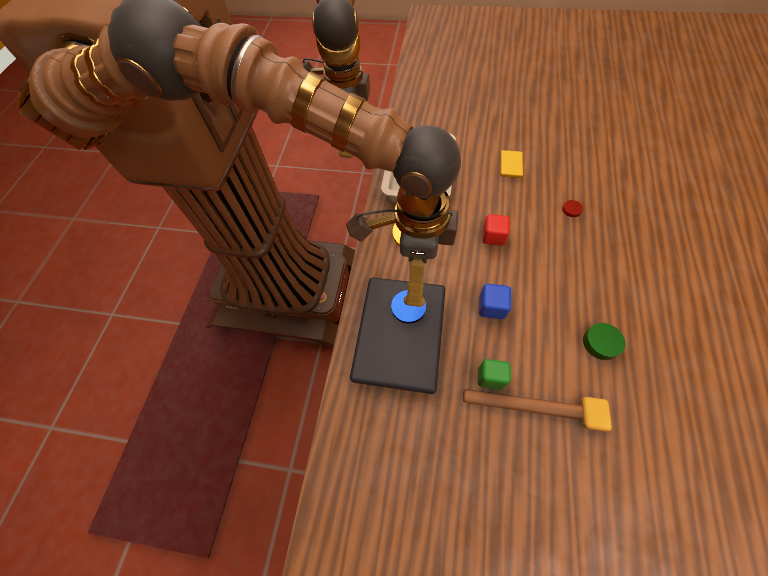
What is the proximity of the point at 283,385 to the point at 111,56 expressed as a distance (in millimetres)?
1308

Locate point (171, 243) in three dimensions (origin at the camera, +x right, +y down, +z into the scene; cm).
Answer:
(-108.5, -22.7, 188.4)

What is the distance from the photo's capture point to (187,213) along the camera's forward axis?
1.01m

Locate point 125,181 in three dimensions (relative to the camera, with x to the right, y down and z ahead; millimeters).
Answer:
(-1475, -608, 2106)

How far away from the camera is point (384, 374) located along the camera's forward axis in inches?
26.42

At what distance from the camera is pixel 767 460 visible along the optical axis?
0.61 m

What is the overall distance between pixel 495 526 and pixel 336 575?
0.853 ft

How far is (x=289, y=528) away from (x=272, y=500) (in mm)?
111

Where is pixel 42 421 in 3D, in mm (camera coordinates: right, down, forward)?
(-1382, 540, 1494)

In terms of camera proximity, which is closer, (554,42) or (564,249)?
(564,249)

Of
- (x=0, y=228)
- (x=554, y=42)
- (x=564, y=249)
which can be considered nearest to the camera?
(x=564, y=249)

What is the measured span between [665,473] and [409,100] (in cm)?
106.0

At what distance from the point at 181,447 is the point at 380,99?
7.099ft

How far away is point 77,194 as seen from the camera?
207.6 centimetres

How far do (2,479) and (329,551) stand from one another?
1615 millimetres

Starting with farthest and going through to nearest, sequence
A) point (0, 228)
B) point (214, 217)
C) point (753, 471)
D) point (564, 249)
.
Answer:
point (0, 228)
point (214, 217)
point (564, 249)
point (753, 471)

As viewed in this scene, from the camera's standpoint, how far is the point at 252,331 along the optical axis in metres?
1.51

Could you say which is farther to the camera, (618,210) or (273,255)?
(273,255)

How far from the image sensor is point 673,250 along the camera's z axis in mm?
811

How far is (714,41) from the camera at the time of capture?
3.784 ft

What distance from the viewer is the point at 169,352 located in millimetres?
1588

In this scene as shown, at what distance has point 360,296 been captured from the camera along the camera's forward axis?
794mm

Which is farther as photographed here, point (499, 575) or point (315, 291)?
point (315, 291)
